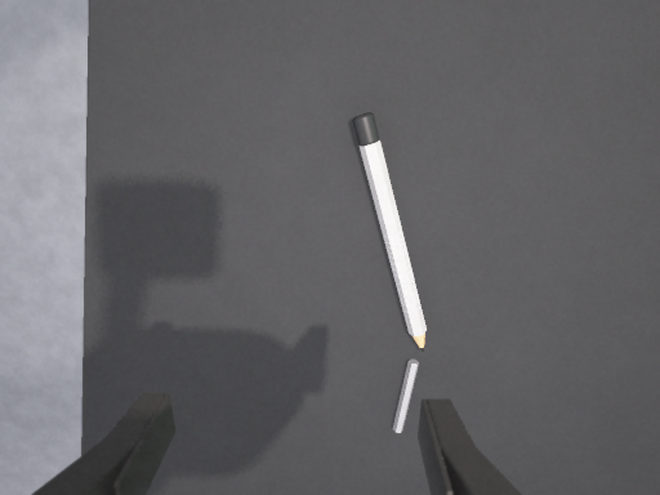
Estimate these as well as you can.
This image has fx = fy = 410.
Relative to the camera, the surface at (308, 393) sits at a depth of 24.9cm.
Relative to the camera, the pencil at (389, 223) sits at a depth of 19.7cm.
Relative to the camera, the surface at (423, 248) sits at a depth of 21.0cm.
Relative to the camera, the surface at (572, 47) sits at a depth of 17.3cm.
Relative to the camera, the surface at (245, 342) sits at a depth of 23.7cm.
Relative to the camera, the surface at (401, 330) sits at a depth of 22.9cm.
